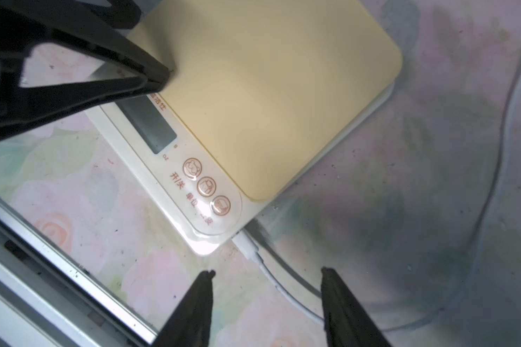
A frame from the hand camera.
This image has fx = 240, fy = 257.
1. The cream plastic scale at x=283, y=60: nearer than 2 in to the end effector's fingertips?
no
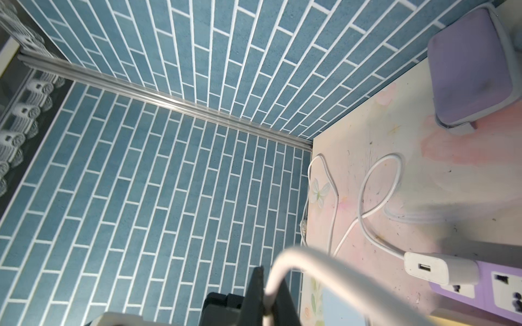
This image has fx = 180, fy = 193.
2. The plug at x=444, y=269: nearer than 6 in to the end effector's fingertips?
no
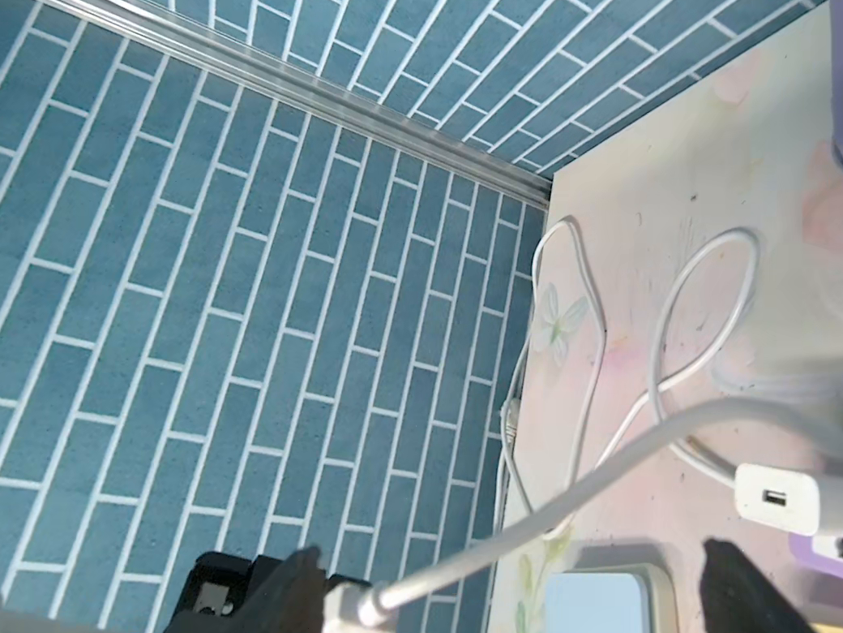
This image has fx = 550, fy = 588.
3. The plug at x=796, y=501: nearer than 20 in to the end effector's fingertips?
yes
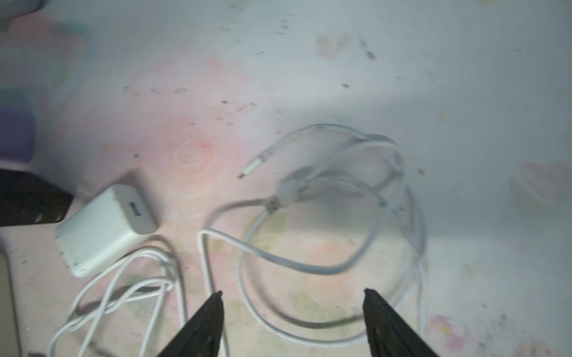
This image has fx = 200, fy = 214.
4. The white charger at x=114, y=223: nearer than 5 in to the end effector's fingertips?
no
